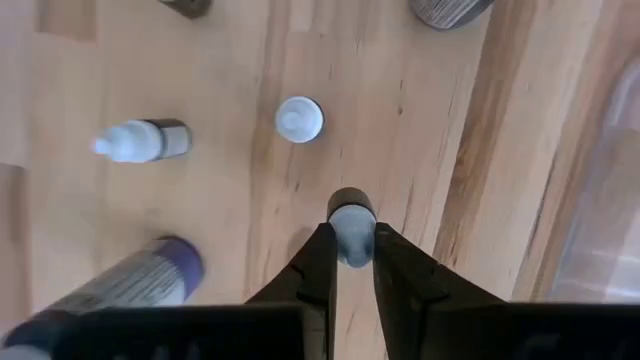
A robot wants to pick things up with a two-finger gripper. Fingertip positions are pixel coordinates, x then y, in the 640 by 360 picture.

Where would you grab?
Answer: [[266, 122], [350, 118]]

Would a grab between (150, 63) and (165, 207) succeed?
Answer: Yes

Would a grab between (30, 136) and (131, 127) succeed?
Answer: No

